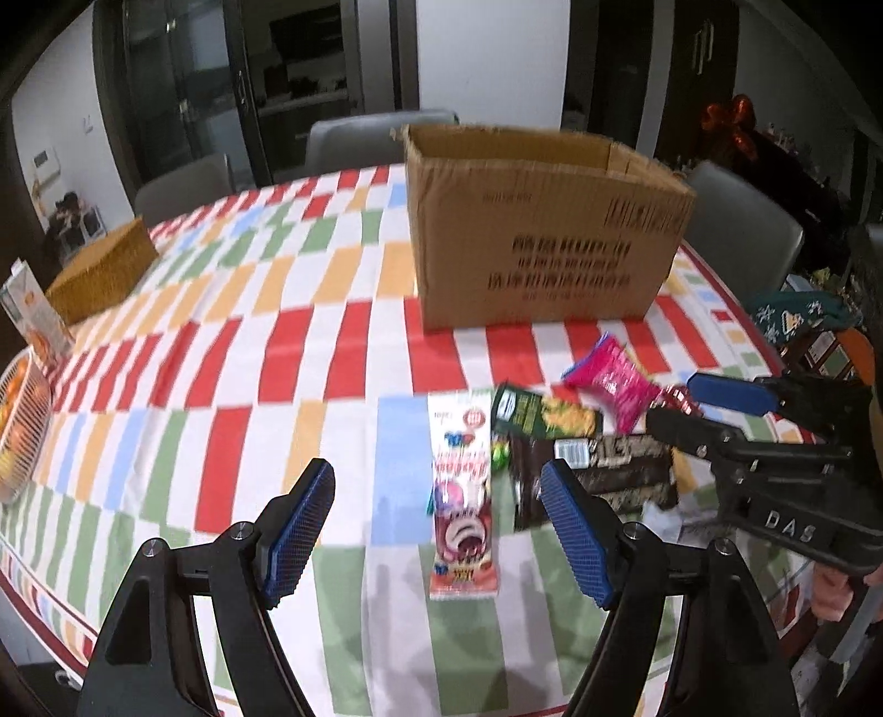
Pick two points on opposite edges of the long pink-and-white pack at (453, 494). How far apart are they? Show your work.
Real span ≈ 3.4 cm
Edge pixels: (431, 495), (490, 493)
Span in the image = √((490 − 431)² + (495 − 493)²) = 59 px
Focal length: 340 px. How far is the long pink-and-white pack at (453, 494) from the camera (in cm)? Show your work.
Distance from the camera = focal length × real span / span in the image = 340 × 3.4 / 59 = 19.6 cm
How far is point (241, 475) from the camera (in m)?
0.215
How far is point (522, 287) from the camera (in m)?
0.260
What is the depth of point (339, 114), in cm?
237.9
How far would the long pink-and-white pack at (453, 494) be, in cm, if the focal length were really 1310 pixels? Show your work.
Distance from the camera = focal length × real span / span in the image = 1310 × 3.4 / 59 = 75.5 cm
